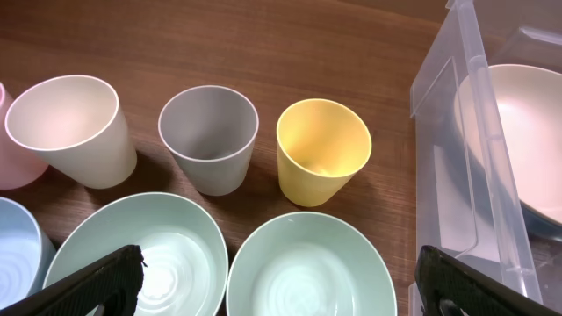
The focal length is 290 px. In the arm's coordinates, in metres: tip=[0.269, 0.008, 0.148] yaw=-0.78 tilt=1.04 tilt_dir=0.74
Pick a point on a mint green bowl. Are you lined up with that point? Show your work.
Mint green bowl: at (309, 271)
Spot straight below the gripper: (261, 310)
Error right in the image ≈ 0.040 m
Error up in the image ≈ 0.030 m
Image right, in the arm's axes = (cos(yaw), sin(yaw)) = (cos(-0.78), sin(-0.78)) = (0.711, -0.703)
Image up, in the arm's axes = (-sin(yaw), cos(yaw)) = (0.703, 0.711)
Move = error right × image right + error up × image up = 0.040 × (0.711, -0.703) + 0.030 × (0.703, 0.711) = (0.050, -0.007) m
Goal = tip + move = (0.269, 0.008) + (0.050, -0.007) = (0.319, 0.001) m
Distance to move = √(0.050² + (-0.007)²) = 0.050 m
Lined up (within 0.02 m)? 0.050 ≥ 0.02, so no
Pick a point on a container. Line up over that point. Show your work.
Container: at (496, 32)
Spot straight below the gripper: (261, 310)
Error right in the image ≈ 0.251 m
Error up in the image ≈ 0.277 m
Image right, in the arm's axes = (cos(yaw), sin(yaw)) = (cos(-0.78), sin(-0.78)) = (0.711, -0.703)
Image up, in the arm's axes = (-sin(yaw), cos(yaw)) = (0.703, 0.711)
Move = error right × image right + error up × image up = 0.251 × (0.711, -0.703) + 0.277 × (0.703, 0.711) = (0.373, 0.020) m
Goal = tip + move = (0.269, 0.008) + (0.373, 0.020) = (0.642, 0.028) m
Distance to move = √(0.373² + 0.020²) = 0.374 m
Lined up already (within 0.02 m)? 0.374 ≥ 0.02, so no
